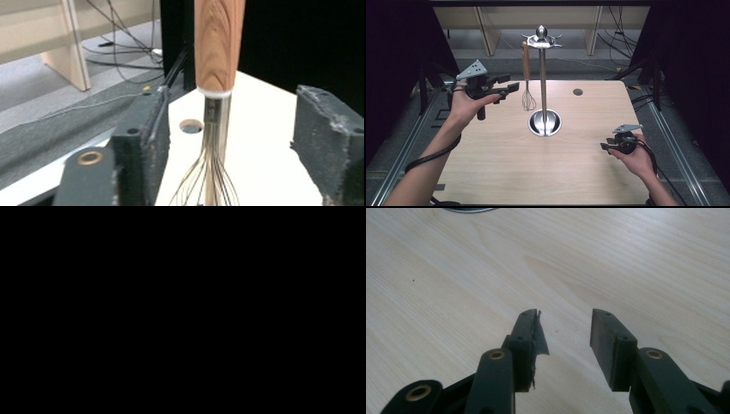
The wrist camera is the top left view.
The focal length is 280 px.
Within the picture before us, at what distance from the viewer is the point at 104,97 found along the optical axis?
1.605 metres

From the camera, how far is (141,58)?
198.0cm

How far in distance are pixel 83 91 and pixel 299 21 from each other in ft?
3.953

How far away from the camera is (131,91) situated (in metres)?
1.656

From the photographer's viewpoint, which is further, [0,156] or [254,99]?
[0,156]

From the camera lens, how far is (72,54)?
1.526 metres

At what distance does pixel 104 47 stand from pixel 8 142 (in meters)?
0.999

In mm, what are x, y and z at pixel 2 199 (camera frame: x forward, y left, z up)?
(430, 252, -135)

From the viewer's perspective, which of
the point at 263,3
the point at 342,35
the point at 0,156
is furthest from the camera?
the point at 0,156

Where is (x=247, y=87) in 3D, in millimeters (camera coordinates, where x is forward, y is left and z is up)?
(686, -165, 39)

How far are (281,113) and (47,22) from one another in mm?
1185

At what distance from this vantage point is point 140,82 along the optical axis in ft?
5.693

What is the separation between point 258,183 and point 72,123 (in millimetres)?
1184

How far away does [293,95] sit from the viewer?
663 mm

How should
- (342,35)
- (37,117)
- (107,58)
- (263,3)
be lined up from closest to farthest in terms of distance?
1. (342,35)
2. (263,3)
3. (37,117)
4. (107,58)

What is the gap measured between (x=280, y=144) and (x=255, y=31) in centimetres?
69.9

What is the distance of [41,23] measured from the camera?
132.9cm

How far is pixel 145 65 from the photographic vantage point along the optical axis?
190.3 cm

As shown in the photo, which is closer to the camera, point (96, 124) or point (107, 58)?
point (96, 124)

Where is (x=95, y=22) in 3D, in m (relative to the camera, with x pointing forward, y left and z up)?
(1.522, 0.457, 0.429)

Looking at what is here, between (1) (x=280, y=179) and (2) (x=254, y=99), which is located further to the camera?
(2) (x=254, y=99)

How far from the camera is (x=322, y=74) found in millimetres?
1005

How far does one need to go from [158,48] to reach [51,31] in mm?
865
